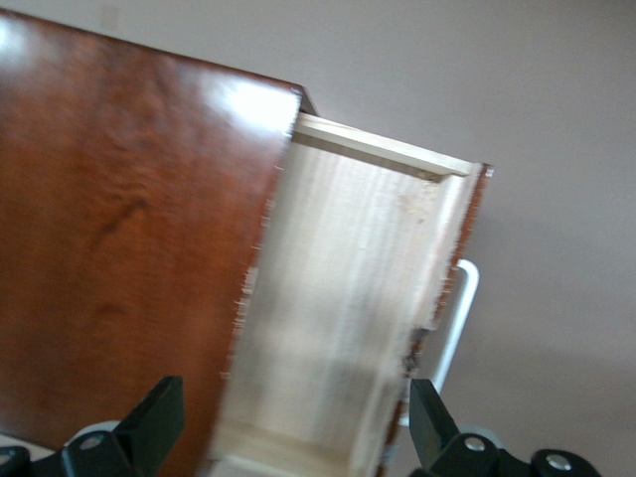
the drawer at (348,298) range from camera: 38.2 centimetres
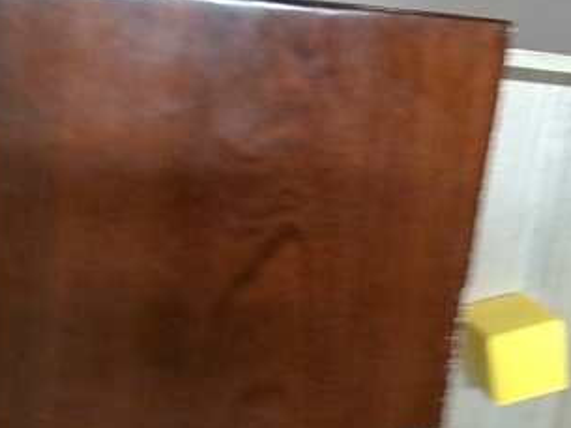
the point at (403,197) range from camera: 37.8 centimetres
